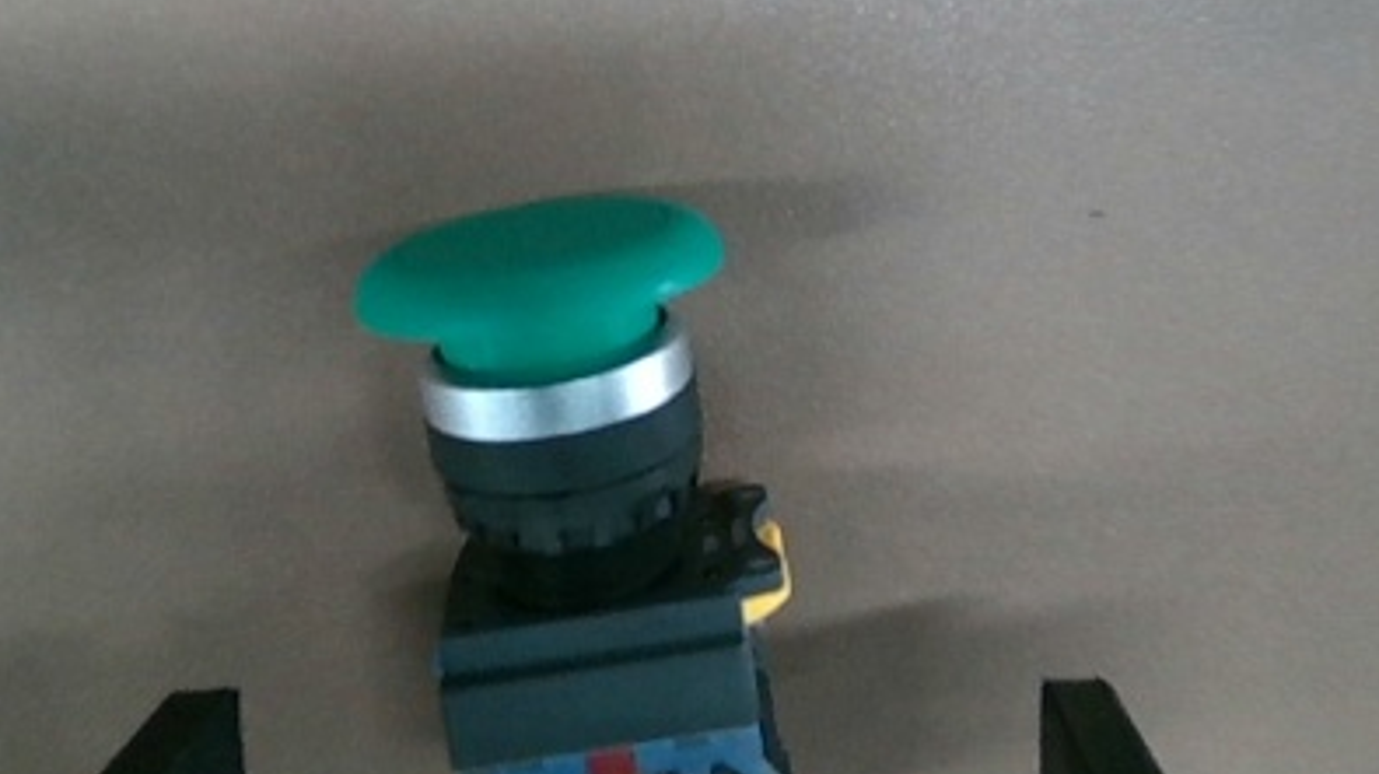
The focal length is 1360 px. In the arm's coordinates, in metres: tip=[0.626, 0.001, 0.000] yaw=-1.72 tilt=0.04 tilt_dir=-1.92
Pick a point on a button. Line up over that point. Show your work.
Button: pixel (589, 565)
Spot straight below the gripper: (643, 709)
Error right in the image ≈ -0.005 m
Error up in the image ≈ 0.027 m
Image right, in the arm's axes = (cos(yaw), sin(yaw)) = (cos(-1.72), sin(-1.72)) = (-0.149, -0.989)
Image up, in the arm's axes = (-sin(yaw), cos(yaw)) = (0.989, -0.149)
Move = error right × image right + error up × image up = -0.005 × (-0.149, -0.989) + 0.027 × (0.989, -0.149) = (0.027, 0.001) m
New position = tip + move = (0.626, 0.001) + (0.027, 0.001) = (0.653, 0.002) m
Length of the move = √(0.027² + 0.001²) = 0.027 m
Lined up before the move (within 0.02 m)? 0.027 ≥ 0.02, so no
